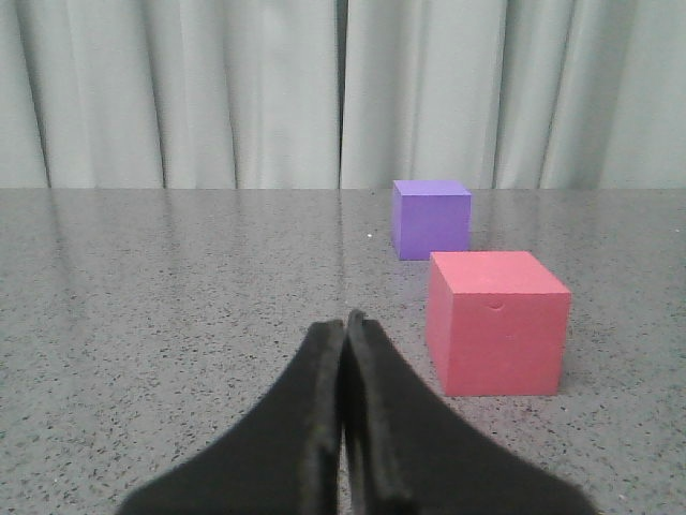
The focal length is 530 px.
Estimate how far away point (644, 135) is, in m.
0.714
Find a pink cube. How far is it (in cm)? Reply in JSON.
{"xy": [496, 308], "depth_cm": 27.1}
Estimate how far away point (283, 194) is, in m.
0.693
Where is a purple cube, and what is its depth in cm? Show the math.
Location: (432, 209)
Edge pixels: (392, 219), (468, 219)
Span in the image = 468 - 392 = 76 px
Physical span ≈ 6.7 cm
Depth = focal length * physical span / span in the image = 530 * 6.7 / 76 = 46.7 cm
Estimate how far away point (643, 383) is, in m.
0.300
